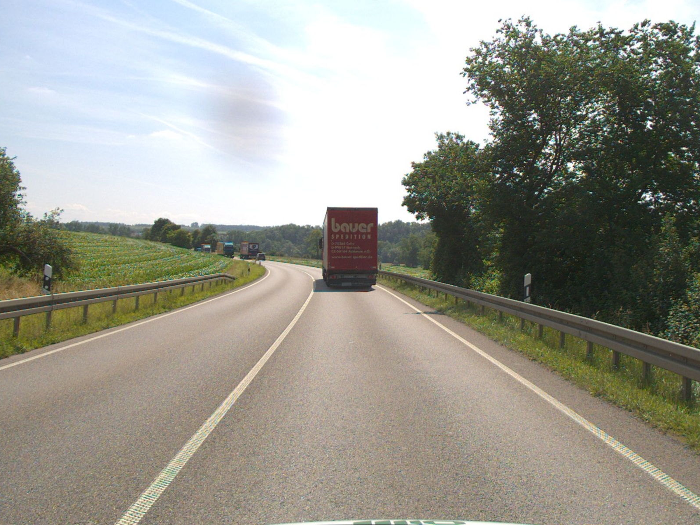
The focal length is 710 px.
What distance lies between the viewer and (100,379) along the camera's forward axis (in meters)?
8.99

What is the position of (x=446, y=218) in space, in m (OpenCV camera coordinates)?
(5.02, -2.16, 36.33)

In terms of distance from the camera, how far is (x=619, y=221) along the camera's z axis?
21608 millimetres

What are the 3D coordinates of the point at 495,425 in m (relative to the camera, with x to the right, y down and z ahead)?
(1.38, 1.47, 6.65)

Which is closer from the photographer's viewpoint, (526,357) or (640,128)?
(526,357)

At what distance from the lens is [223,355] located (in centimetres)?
1127

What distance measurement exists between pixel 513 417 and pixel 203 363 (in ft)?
17.0

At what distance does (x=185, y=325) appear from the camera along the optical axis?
16.3 meters

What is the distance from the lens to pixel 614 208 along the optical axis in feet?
69.6

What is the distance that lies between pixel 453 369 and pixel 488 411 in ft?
9.34

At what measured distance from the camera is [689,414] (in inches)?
259

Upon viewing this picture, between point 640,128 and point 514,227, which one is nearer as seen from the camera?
point 640,128

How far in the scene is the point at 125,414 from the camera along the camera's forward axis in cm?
701

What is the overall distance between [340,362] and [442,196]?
81.4ft

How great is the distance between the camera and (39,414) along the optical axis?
7094 mm

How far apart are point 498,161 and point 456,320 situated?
9.23 m

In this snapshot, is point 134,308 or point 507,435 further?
point 134,308

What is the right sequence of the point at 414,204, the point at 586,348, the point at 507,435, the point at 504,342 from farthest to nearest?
the point at 414,204
the point at 504,342
the point at 586,348
the point at 507,435

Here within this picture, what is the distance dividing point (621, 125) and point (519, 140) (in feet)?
10.4

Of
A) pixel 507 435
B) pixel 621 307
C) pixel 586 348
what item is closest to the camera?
pixel 507 435

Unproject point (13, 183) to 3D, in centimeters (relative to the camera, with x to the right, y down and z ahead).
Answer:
(-1554, -348, 3312)

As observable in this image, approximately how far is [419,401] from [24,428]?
12.7 feet

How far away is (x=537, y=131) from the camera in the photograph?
25639mm
